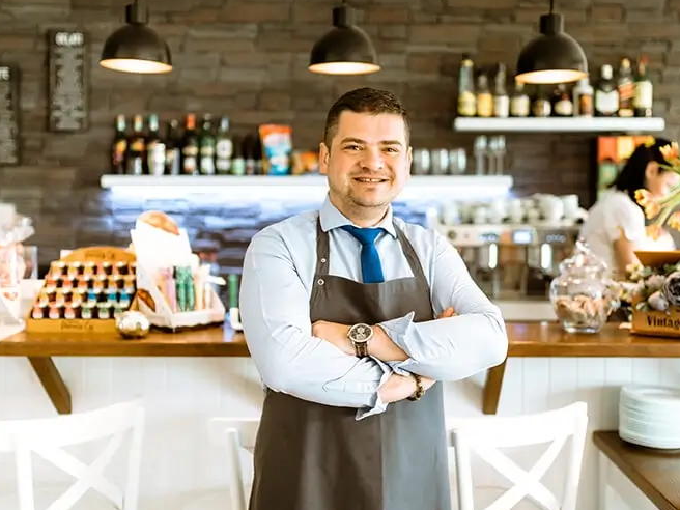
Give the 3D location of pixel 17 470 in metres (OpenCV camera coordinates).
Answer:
(-0.76, 0.51, 1.89)

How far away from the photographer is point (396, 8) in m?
5.30

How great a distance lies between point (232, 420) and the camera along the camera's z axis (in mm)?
1963

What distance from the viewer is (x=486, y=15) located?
5311 mm

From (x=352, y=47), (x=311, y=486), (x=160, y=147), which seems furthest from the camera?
(x=160, y=147)

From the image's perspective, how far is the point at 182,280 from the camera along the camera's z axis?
2.62 metres

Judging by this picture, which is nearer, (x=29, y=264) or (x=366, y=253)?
(x=366, y=253)

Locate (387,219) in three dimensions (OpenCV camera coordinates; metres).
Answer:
(0.11, -0.08, 1.86)

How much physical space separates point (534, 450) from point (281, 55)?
11.2ft

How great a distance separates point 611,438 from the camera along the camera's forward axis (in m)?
2.59

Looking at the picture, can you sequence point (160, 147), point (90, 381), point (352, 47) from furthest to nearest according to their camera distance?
1. point (160, 147)
2. point (352, 47)
3. point (90, 381)

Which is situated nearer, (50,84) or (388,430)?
(388,430)

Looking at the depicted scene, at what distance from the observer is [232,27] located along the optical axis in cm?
528

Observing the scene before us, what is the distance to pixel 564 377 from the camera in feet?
8.79

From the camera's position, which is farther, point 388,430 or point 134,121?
point 134,121

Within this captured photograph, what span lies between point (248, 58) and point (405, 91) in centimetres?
104

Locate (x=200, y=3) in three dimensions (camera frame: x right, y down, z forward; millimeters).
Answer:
(-900, -1620, 5265)

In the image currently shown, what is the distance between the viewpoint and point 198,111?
5.30 m

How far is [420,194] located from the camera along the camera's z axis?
5298 millimetres

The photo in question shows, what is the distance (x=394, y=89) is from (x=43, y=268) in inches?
101

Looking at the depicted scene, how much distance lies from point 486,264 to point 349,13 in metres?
1.93

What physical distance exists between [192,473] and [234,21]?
348 cm

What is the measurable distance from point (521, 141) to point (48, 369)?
148 inches
